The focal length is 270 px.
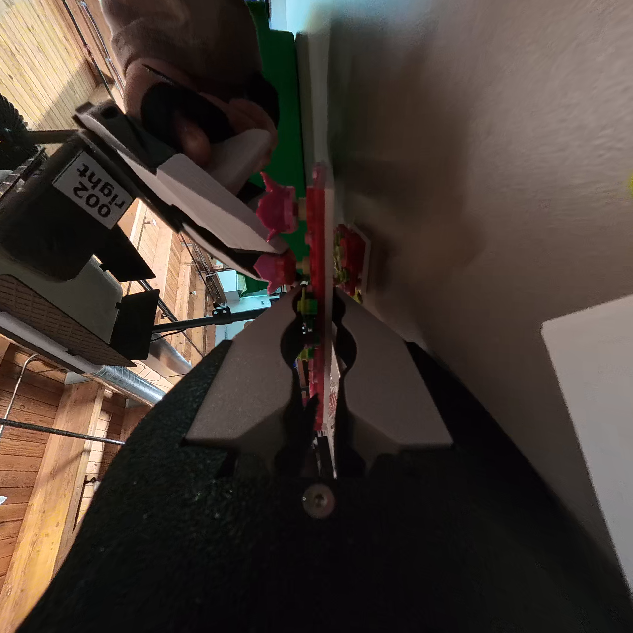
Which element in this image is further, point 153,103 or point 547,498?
point 153,103

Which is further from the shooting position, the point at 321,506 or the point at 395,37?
the point at 395,37

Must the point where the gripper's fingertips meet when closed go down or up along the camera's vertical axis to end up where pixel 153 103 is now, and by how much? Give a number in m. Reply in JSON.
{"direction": "up", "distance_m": 0.084}

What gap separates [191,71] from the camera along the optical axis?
6.25 inches

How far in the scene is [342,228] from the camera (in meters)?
0.156

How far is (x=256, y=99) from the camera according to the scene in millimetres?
175

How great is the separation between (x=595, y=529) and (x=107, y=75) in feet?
23.154

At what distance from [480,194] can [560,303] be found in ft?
0.103

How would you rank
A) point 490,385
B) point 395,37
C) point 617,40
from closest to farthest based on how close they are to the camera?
point 617,40 < point 490,385 < point 395,37

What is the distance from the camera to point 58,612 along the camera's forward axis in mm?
40

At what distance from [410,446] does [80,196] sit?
23.2cm

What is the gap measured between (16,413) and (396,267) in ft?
12.711

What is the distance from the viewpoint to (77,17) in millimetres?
3972

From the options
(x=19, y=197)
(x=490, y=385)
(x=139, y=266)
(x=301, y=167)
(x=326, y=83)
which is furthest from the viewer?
(x=139, y=266)

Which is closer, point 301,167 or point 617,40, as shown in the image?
point 617,40

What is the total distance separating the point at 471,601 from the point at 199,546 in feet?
0.140

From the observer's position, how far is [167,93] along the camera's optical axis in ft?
0.407

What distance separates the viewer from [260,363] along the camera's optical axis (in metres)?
0.086

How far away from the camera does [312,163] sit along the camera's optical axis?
27.2 cm

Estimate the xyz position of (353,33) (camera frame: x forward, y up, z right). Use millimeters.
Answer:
(127, 135, 18)

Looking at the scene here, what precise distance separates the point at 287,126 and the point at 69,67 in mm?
6195

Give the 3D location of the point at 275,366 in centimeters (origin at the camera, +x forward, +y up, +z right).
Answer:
(8.4, -1.6, -1.3)

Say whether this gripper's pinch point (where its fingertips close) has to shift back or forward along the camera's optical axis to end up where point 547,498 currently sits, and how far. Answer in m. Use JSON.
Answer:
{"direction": "back", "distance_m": 0.097}

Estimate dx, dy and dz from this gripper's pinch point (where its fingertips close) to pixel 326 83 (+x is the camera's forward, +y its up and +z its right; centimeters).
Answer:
(3.2, 14.6, 0.7)

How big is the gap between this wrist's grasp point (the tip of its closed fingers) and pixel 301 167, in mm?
241

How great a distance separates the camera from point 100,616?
0.037 m

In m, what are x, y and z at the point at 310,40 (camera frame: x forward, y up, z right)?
(0.214, 0.222, -0.005)
